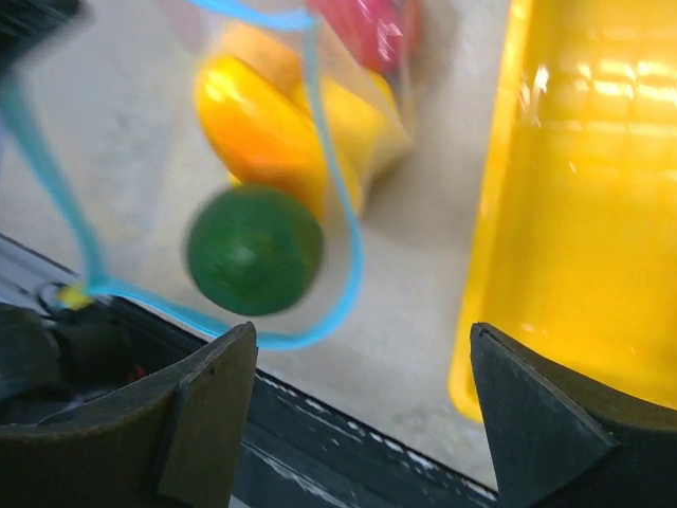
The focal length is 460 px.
Along the gripper's pointing direction, the green fruit lies ahead of the fingertips by 2.4 inches.
Along the gripper's pointing direction, the yellow tray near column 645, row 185 lies ahead of the fingertips by 5.5 inches.
The off-center distance of the yellow tray from the gripper centerline is 6.7 inches right.
Compared with the jaws, the green fruit is off to the left.
